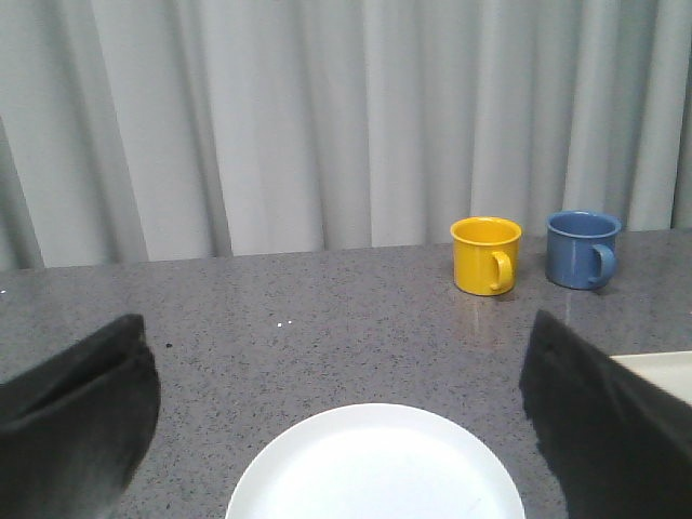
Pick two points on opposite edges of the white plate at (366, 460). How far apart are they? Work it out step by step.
True size ≈ 17.0 cm
Edge pixels: (253, 461), (498, 461)
Size in the image = 498 − 253 = 245 px
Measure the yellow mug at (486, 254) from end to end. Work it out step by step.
True size ≈ 9.4 cm
Edge pixels: (486, 216), (486, 294)
Size in the image = 294 − 216 = 78 px
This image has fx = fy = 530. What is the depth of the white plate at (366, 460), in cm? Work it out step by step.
Depth = focal length × true size / size in the image = 530 × 17.0 / 245 = 36.8 cm
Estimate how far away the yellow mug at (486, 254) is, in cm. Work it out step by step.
Depth = focal length × true size / size in the image = 530 × 9.4 / 78 = 63.9 cm
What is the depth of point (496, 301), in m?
0.589
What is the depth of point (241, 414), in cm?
45.4
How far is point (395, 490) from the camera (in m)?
0.372
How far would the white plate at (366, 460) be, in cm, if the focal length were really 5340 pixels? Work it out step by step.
Depth = focal length × true size / size in the image = 5340 × 17.0 / 245 = 370.5 cm
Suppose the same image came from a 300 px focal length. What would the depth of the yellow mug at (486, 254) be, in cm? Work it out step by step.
Depth = focal length × true size / size in the image = 300 × 9.4 / 78 = 36.2 cm
